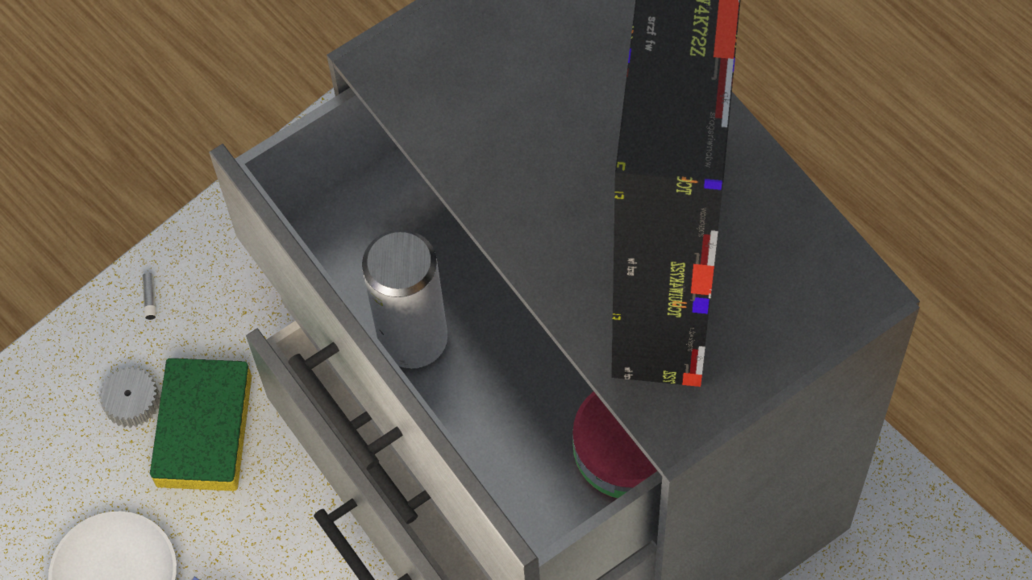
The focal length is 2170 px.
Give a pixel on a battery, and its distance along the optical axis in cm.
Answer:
(149, 296), 200.6 cm

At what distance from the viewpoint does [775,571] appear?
1846 mm

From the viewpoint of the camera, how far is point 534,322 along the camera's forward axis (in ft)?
5.430

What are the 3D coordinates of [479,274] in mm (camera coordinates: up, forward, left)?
(12, 1675, 28)

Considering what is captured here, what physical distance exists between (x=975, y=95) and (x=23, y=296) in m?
1.257

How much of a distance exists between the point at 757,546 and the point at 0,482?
2.253ft

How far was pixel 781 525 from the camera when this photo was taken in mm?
1732

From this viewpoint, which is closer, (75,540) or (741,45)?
(75,540)

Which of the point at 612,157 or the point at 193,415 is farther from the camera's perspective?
the point at 193,415

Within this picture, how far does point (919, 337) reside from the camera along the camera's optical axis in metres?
2.693

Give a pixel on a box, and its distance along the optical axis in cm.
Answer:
[670, 186], 122.2 cm

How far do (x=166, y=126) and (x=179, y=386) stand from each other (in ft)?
3.206

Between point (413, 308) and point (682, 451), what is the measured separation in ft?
0.747

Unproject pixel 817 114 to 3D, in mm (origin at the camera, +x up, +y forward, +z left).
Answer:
(229, 2835, -393)

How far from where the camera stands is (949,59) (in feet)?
9.402

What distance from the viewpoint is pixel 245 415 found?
1.951 m

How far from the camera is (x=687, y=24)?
125.5 centimetres

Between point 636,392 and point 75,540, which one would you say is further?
point 75,540

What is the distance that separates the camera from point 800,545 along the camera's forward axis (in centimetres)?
182.9
